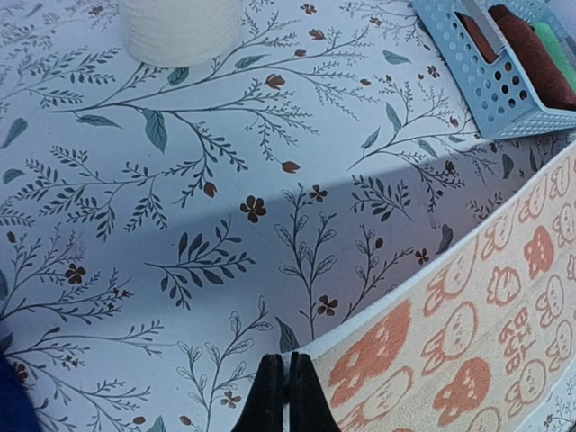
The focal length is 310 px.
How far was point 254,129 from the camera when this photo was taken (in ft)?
0.700

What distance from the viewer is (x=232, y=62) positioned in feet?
0.739

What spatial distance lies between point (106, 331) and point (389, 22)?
1.249 ft

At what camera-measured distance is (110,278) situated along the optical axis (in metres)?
0.169

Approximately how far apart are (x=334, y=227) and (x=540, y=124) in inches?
9.66

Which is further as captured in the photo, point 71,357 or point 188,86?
point 188,86

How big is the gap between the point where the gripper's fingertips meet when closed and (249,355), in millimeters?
92

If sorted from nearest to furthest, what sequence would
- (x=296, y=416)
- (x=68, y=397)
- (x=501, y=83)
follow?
(x=296, y=416), (x=68, y=397), (x=501, y=83)

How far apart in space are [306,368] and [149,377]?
0.433 ft

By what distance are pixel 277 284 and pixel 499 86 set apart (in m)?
0.257

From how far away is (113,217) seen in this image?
0.179 meters

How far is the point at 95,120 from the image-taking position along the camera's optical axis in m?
0.192

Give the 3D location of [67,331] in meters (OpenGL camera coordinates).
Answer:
(-0.142, -0.078, -0.154)

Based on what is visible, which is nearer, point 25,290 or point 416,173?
point 25,290

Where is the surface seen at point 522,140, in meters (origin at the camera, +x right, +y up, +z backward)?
(0.278, 0.083, -0.279)

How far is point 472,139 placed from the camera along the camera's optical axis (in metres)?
0.258

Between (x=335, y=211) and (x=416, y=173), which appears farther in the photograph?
(x=416, y=173)

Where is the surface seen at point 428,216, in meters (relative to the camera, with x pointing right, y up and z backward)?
(0.113, -0.004, -0.224)

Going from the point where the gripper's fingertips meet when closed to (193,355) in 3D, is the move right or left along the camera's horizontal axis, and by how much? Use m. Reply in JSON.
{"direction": "left", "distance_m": 0.056}

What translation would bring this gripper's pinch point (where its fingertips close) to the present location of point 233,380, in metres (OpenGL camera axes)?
(-0.032, -0.052, -0.075)

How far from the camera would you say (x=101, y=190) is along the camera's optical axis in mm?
182

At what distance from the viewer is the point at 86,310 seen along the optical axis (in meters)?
0.161

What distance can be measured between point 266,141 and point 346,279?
0.360 feet

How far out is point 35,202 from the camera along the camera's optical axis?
0.169 metres

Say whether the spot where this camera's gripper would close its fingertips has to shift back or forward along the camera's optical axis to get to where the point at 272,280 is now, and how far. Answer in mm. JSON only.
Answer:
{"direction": "forward", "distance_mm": 96}

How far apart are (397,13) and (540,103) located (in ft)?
0.636

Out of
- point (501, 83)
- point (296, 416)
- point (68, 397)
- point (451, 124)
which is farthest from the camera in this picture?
point (451, 124)
